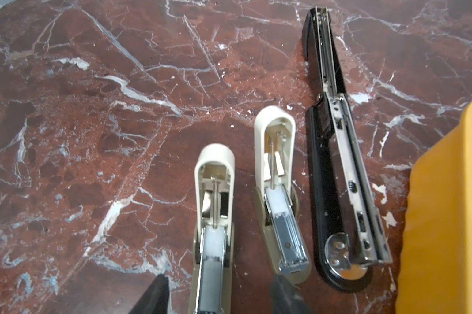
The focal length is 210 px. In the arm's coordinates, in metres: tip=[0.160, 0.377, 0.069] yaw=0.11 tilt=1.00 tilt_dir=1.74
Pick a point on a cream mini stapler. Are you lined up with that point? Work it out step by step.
Cream mini stapler: pixel (209, 304)
Where the gripper would land if it went straight down: (221, 287)
Error right in the image ≈ -0.007 m
Error up in the image ≈ -0.009 m
Image right, in the arm's axes = (cos(yaw), sin(yaw)) = (cos(0.11), sin(0.11)) = (0.994, 0.110)
Image up, in the arm's axes = (-sin(yaw), cos(yaw)) = (-0.110, 0.994)
Move = error right × image right + error up × image up = -0.007 × (0.994, 0.110) + (-0.009) × (-0.110, 0.994) = (-0.006, -0.010) m
New position = tip + move = (0.160, 0.377) + (-0.006, -0.010) = (0.154, 0.367) m
Distance to move = √((-0.006)² + (-0.010)²) = 0.012 m
Lined up (within 0.02 m)? 0.012 < 0.02, so yes
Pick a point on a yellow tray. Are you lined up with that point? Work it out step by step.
Yellow tray: pixel (458, 287)
Where the gripper would land if it went straight down: (221, 287)
Error right in the image ≈ 0.107 m
Error up in the image ≈ -0.003 m
Image right, in the arm's axes = (cos(yaw), sin(yaw)) = (cos(0.11), sin(0.11)) = (0.994, 0.110)
Image up, in the arm's axes = (-sin(yaw), cos(yaw)) = (-0.110, 0.994)
Move = error right × image right + error up × image up = 0.107 × (0.994, 0.110) + (-0.003) × (-0.110, 0.994) = (0.107, 0.009) m
New position = tip + move = (0.160, 0.377) + (0.107, 0.009) = (0.267, 0.386) m
Distance to move = √(0.107² + 0.009²) = 0.107 m
Lined up (within 0.02 m)? 0.107 ≥ 0.02, so no
